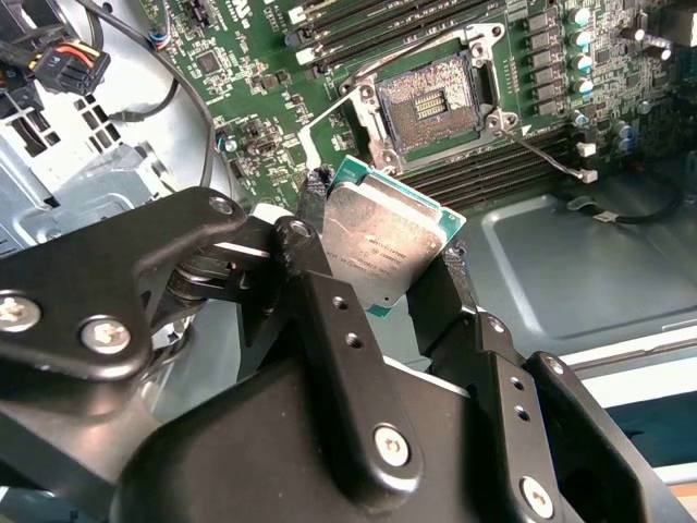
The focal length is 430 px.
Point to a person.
I can't tell, because I don't see any person.
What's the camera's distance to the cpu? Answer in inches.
about 5.7 inches
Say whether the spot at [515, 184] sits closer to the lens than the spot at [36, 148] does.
nope
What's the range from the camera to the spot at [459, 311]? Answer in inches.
about 4.9 inches
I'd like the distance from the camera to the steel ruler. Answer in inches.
I don't see the steel ruler anywhere in the frame.
